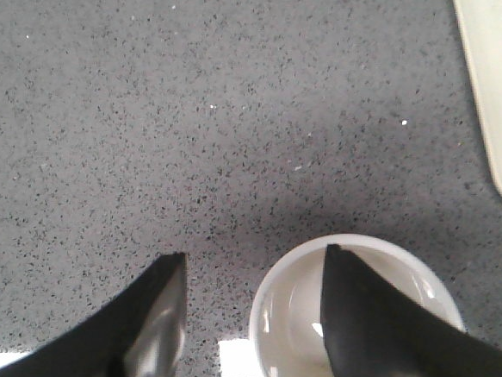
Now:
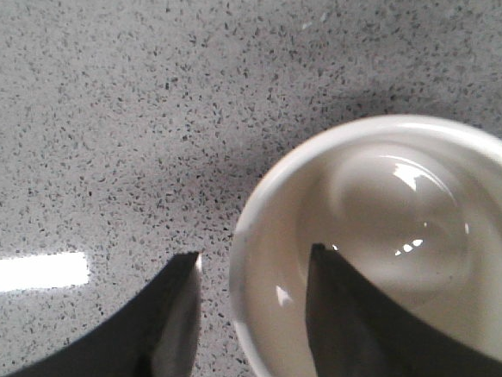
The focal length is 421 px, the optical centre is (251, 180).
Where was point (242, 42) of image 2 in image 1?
[254, 175]
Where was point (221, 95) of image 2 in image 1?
[237, 210]
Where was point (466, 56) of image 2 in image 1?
[402, 196]
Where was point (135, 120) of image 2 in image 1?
[172, 224]
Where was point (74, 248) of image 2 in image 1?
hidden
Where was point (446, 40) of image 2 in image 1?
[389, 185]
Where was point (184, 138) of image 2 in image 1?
[208, 239]
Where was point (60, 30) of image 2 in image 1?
[125, 158]
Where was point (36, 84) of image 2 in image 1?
[101, 194]
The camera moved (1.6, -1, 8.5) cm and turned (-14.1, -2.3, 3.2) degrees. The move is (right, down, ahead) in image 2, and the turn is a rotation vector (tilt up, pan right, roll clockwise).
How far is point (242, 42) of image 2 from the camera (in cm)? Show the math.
Match in image 1: (254, 175)
Lens distortion: small
Corrected for the turn = (254, 175) rotated by (14.1, 2.3, -3.2) degrees = (268, 68)
Disparity in x = 268 - 242 = 26 px
Pixels from centre = 268 - 251 = 17 px
Depth = (focal length * move right - pixels from centre * move ahead) / disparity = (421 * 1.6 - 17 * 8.5) / 26 = (673.6 - 144.5) / 26 = 529.1 / 26 = 20.4 cm
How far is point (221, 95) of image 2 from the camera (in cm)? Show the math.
Match in image 1: (237, 210)
Lens distortion: small
Corrected for the turn = (237, 210) rotated by (14.1, 2.3, -3.2) degrees = (253, 106)
Disparity in x = 253 - 221 = 32 px
Pixels from centre = 253 - 251 = 2 px
Depth = (focal length * move right - pixels from centre * move ahead) / disparity = (421 * 1.6 - 2 * 8.5) / 32 = (673.6 - 17) / 32 = 656.6 / 32 = 20.5 cm
